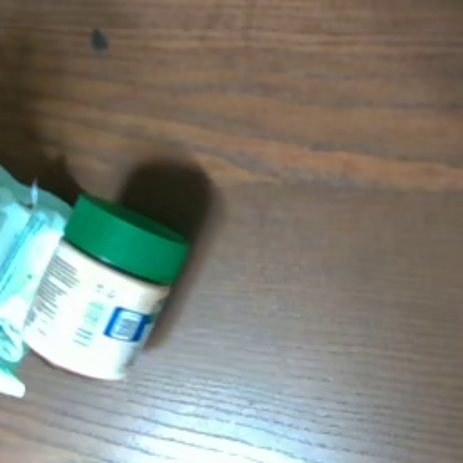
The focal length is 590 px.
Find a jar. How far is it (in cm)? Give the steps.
Position in the image: (119, 256)
Endpoints: (50, 267), (157, 318)
Size in the image = sqrt((157 - 50)^2 + (318 - 267)^2) = 119 px
Physical size ≈ 6.1 cm
Distance = focal length * physical size / size in the image = 590 * 6.1 / 119 = 30.2 cm
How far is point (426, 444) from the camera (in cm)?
31.5
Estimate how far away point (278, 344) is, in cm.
33.5
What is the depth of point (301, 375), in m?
0.33
